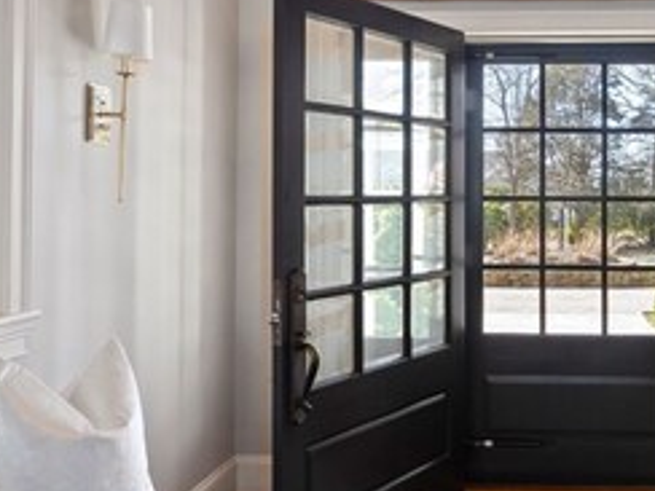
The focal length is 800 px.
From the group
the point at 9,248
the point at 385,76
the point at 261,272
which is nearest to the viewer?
the point at 9,248

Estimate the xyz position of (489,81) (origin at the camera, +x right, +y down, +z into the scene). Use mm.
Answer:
(728, -733, 3454)

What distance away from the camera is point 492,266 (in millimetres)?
3514

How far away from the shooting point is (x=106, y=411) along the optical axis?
231 centimetres

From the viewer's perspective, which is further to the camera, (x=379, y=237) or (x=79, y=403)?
(x=379, y=237)

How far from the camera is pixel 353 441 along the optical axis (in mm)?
2907

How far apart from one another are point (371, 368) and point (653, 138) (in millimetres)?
1580

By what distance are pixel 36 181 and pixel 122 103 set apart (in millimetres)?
467

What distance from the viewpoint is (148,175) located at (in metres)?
2.94

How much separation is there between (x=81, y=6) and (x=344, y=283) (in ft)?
3.94

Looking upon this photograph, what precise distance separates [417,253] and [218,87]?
1.07m

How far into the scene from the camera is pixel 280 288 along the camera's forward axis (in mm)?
2633

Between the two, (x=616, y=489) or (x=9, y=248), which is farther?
(x=616, y=489)

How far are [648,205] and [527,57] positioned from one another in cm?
85

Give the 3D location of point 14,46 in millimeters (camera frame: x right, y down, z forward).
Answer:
(-774, -524, 2278)

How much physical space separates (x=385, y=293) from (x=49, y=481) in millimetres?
1318

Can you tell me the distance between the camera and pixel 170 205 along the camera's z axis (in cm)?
309

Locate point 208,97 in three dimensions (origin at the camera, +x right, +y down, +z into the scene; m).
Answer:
(-0.44, -0.59, 3.33)

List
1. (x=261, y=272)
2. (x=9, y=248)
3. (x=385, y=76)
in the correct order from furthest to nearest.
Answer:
(x=261, y=272) → (x=385, y=76) → (x=9, y=248)

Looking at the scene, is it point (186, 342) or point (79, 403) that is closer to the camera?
point (79, 403)

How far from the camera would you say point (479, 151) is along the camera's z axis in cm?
349

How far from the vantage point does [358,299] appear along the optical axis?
295 centimetres

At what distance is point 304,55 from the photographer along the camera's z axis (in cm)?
267
